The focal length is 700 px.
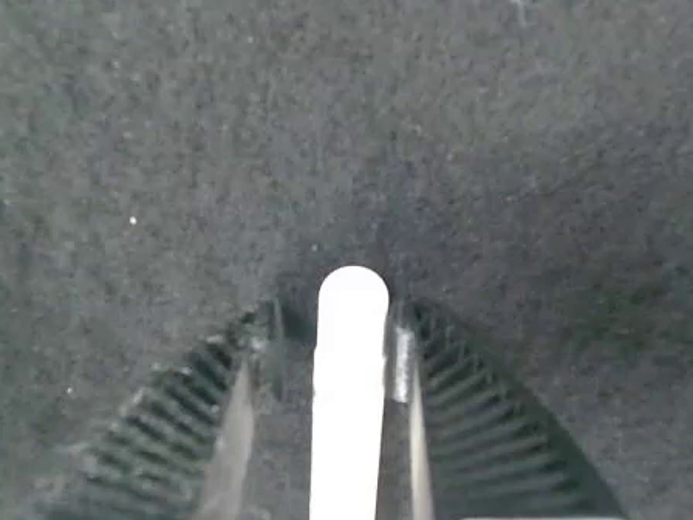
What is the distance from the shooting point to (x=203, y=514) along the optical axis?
0.293 feet

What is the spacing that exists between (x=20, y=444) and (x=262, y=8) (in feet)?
0.314

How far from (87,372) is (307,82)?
2.68 inches

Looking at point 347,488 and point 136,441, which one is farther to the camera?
point 347,488

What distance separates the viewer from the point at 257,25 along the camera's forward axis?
104mm

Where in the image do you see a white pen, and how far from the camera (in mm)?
[350, 395], 121 mm

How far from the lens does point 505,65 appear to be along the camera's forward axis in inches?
4.14

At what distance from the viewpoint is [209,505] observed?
0.092 meters

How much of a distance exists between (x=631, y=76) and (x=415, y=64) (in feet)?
0.106

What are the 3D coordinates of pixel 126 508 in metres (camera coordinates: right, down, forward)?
(-0.026, 0.029, 0.084)

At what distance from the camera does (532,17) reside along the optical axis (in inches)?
4.02

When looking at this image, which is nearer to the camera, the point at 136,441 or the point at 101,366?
the point at 136,441

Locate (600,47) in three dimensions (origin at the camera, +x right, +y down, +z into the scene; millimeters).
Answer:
(38, -31, 104)

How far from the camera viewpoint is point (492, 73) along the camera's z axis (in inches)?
4.16

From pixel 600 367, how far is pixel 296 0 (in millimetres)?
82

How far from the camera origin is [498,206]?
11.5cm

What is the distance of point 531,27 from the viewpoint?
0.103 meters
